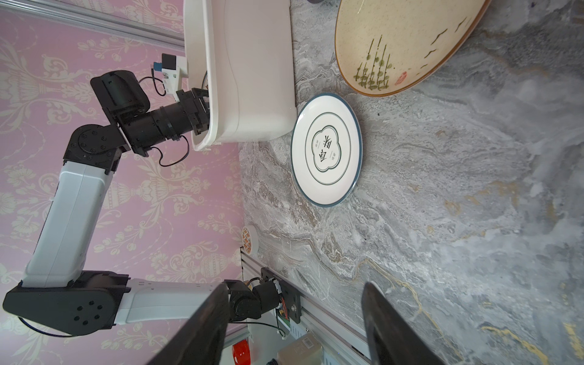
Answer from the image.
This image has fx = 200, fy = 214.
### Which way should the cream plate at pixel (408, 41) slide to get closer to the centre of the photo, right or left?
Left.

### If the cream plate at pixel (408, 41) slid sideways at a constant speed, which way, right or left, would get it out of the photo later?
Left.

